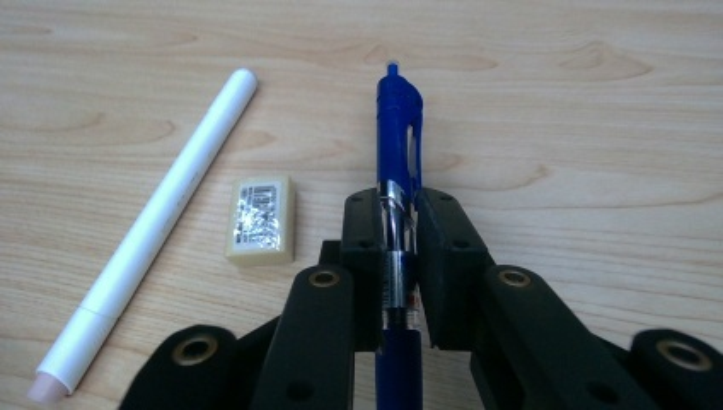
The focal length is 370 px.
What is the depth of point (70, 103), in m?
0.19
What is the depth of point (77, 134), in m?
0.18
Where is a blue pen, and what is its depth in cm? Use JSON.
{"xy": [398, 146], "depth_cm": 11.3}
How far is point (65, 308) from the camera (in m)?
0.14
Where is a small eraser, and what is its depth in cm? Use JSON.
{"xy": [260, 219], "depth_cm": 13.5}
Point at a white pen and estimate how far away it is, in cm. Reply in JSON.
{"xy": [154, 226], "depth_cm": 14.1}
